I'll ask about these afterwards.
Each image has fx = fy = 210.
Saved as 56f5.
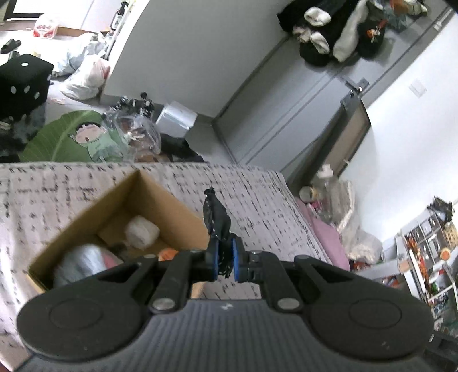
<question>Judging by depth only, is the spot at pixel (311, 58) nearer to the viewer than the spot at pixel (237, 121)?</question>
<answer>Yes.</answer>
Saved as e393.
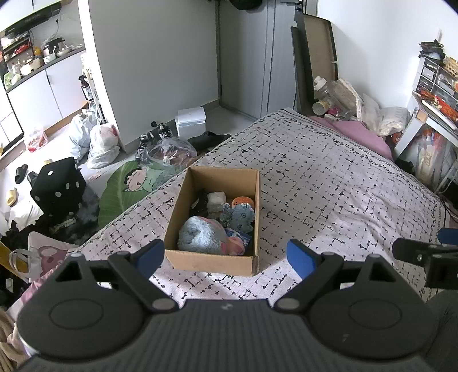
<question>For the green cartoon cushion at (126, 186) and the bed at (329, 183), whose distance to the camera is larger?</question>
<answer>green cartoon cushion</answer>
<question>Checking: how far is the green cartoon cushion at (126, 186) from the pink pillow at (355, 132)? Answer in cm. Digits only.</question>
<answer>120.6</answer>
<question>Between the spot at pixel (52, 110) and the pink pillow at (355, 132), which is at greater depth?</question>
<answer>spot at pixel (52, 110)</answer>
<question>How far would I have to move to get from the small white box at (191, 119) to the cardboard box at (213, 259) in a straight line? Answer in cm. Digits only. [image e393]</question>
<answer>124.1</answer>
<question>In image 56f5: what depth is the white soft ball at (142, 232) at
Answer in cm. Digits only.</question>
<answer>28.2</answer>
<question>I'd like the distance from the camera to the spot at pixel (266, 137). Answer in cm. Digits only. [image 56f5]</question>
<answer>135.5</answer>
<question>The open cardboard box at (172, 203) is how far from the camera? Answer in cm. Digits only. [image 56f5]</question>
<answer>28.3</answer>
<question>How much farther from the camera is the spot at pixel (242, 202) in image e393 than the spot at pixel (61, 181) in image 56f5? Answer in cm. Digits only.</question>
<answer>19.0</answer>
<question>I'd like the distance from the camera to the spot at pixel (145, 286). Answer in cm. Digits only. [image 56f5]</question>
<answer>7.1</answer>
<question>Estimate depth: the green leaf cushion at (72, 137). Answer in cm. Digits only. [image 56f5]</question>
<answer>80.3</answer>
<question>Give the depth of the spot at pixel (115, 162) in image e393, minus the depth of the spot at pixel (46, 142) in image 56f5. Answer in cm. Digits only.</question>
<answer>62.3</answer>
